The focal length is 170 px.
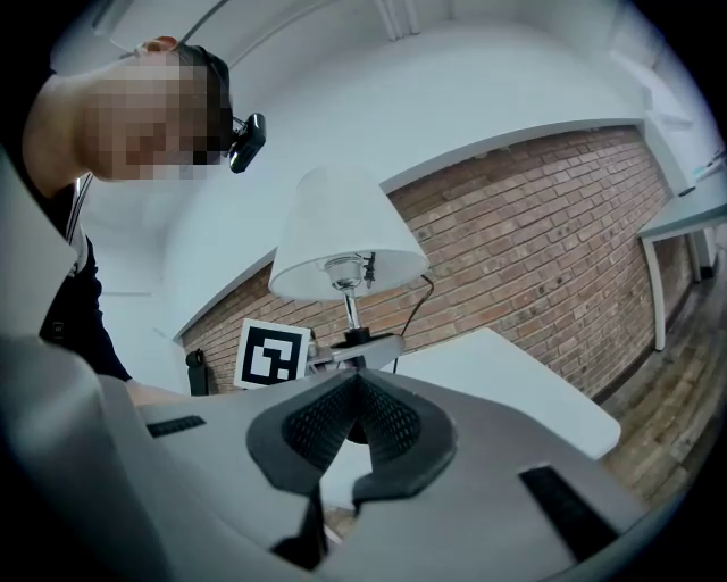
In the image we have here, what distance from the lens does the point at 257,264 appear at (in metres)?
0.859

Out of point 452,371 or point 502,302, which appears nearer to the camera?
point 452,371

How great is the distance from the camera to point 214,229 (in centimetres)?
99.5

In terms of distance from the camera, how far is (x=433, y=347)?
0.662 m

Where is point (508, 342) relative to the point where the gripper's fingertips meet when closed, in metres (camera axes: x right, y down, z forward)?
(0.430, 0.107, 0.293)

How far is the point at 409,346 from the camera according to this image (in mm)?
707

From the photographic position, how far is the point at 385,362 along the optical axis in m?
0.200

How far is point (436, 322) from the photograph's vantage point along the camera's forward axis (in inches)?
26.46

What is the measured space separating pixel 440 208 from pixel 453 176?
6.99 inches

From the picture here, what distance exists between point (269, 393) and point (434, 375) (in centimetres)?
49.9

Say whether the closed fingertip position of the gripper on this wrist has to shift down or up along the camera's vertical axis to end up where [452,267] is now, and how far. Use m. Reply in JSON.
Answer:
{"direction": "up", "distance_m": 0.135}

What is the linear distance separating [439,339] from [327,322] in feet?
1.724

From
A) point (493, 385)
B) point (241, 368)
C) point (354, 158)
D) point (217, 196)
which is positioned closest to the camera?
point (241, 368)

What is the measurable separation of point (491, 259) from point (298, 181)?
3.115 ft

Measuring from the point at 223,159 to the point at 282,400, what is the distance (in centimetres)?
188.4

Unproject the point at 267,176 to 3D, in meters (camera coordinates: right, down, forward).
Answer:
(-0.552, -0.642, 0.817)

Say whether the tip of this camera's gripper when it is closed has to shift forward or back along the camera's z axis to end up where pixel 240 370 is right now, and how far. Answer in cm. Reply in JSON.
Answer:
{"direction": "forward", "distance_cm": 2.1}

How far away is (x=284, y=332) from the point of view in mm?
150

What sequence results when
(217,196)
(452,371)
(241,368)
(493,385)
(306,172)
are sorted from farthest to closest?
(217,196), (306,172), (452,371), (493,385), (241,368)

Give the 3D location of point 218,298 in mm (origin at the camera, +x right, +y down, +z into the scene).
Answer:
(-1069, 79, 1053)

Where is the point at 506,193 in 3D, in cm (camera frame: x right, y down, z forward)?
(62.7, -41.2, 56.7)

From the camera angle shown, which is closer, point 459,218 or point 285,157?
point 459,218

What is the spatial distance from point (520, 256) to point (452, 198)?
379 mm

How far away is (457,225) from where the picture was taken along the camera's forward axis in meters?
0.645

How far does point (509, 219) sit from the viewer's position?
0.568 m

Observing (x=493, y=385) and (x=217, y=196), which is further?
(x=217, y=196)

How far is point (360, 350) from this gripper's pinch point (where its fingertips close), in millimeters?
88
